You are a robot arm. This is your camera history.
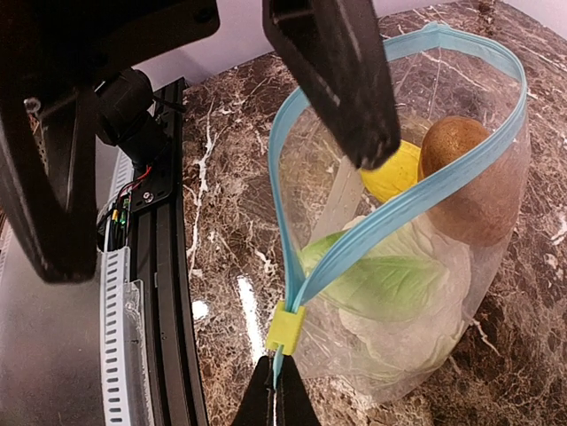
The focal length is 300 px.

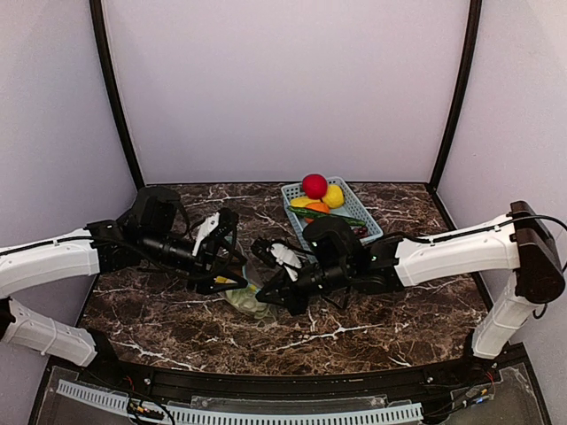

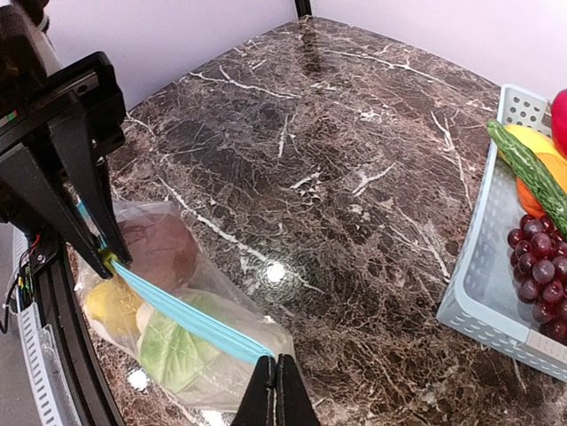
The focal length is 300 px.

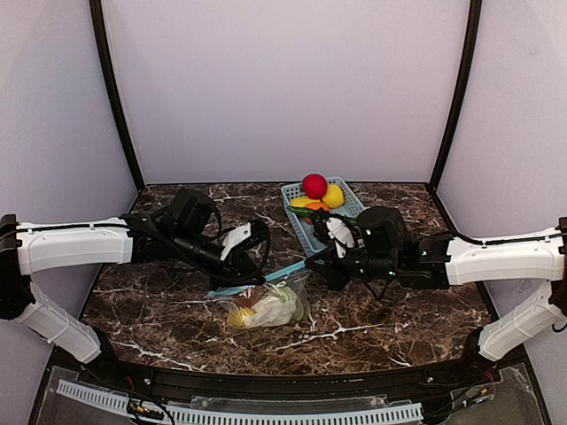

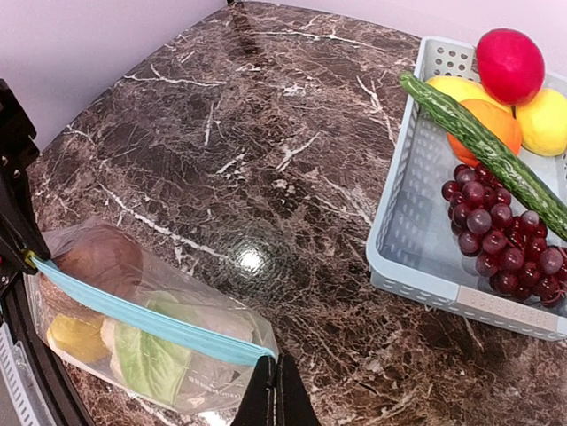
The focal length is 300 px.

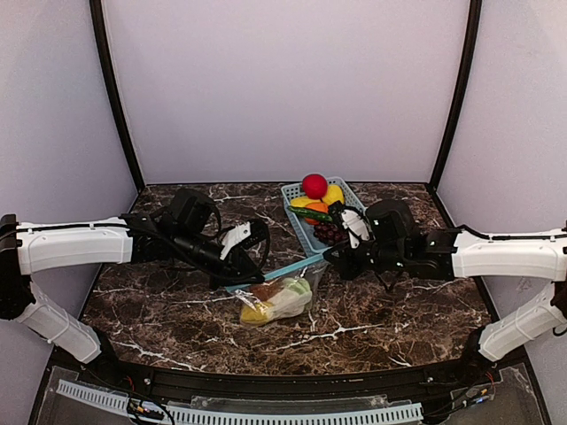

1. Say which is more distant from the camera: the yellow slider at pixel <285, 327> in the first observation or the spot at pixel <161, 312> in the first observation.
spot at pixel <161, 312> in the first observation
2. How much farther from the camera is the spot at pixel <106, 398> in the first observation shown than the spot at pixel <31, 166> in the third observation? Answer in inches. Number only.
5.5
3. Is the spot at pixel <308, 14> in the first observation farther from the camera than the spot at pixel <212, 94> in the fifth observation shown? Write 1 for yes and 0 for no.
0
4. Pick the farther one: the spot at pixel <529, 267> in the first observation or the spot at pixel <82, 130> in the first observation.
spot at pixel <529, 267> in the first observation
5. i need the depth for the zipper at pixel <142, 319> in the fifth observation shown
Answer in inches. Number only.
4.2
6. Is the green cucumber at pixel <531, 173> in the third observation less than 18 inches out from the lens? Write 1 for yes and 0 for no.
1
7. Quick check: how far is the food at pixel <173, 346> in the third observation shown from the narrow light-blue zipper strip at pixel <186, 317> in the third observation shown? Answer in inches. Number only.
1.6
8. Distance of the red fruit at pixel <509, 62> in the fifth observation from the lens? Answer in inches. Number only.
7.8
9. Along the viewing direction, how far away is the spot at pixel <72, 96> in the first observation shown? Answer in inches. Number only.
2.9
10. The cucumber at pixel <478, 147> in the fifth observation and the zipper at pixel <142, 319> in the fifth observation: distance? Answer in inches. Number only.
10.3
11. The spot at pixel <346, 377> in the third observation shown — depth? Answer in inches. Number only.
8.9
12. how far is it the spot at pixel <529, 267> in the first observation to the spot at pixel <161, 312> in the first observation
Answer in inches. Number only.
13.7
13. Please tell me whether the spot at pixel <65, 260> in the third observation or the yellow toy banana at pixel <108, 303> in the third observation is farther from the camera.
spot at pixel <65, 260> in the third observation
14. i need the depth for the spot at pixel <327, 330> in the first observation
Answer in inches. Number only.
8.6
